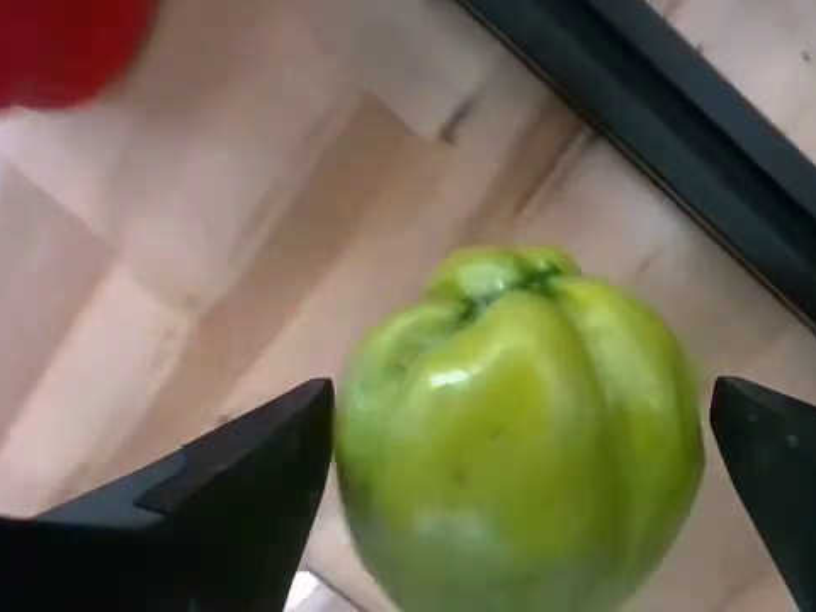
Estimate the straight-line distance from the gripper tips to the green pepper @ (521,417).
1.0 inches
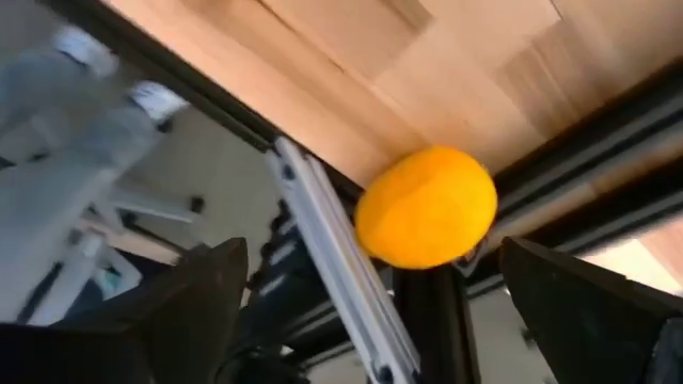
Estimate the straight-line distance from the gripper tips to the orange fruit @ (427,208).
2.9 inches
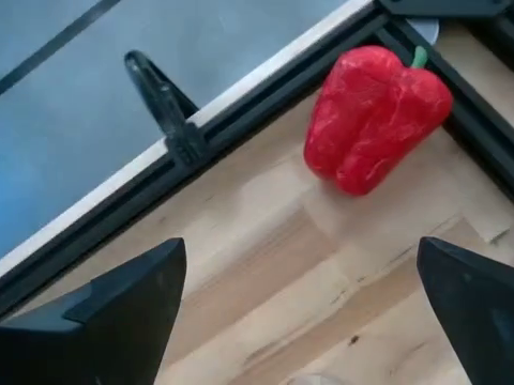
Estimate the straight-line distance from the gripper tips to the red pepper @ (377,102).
4.0 inches
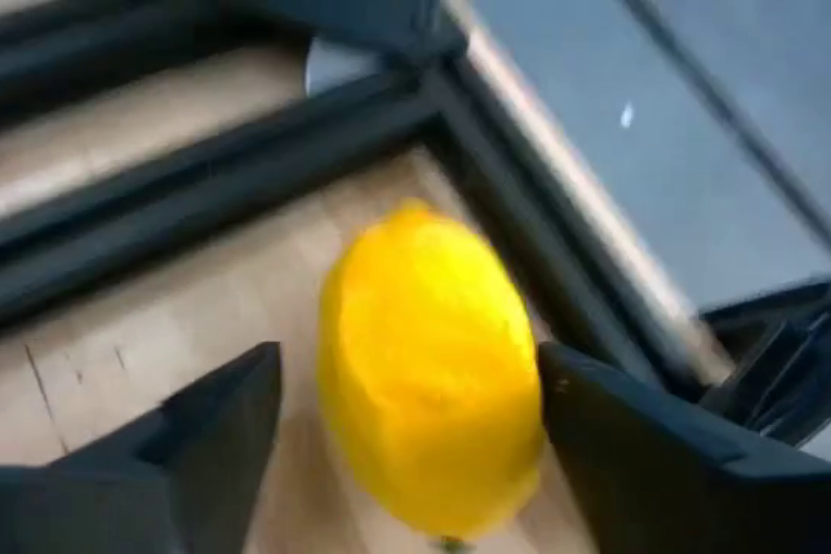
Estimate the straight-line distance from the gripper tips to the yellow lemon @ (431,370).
0.9 inches
